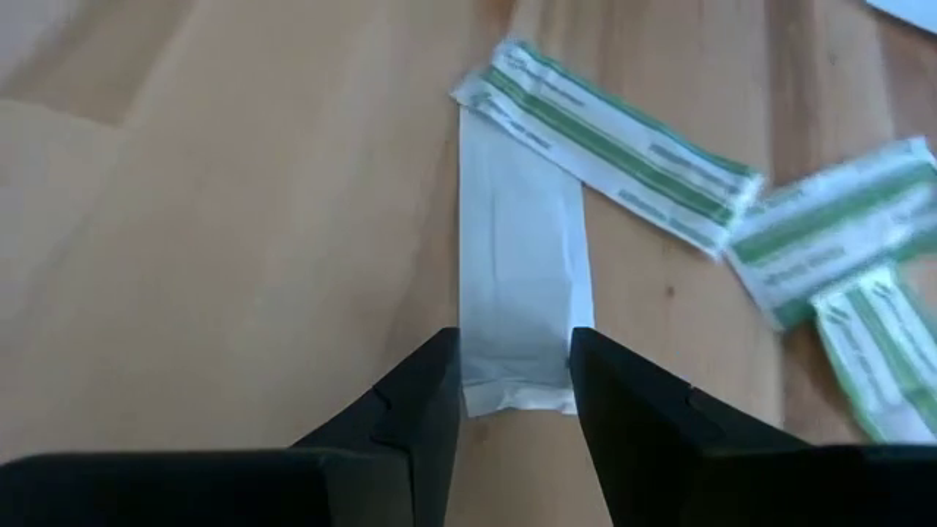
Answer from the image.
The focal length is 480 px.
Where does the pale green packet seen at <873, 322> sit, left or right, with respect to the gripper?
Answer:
right
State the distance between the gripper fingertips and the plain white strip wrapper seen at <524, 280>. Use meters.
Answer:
Around 0.019 meters to the plain white strip wrapper seen at <524, 280>.
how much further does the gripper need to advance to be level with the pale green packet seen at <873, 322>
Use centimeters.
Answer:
About 1.9 centimeters along the axis.
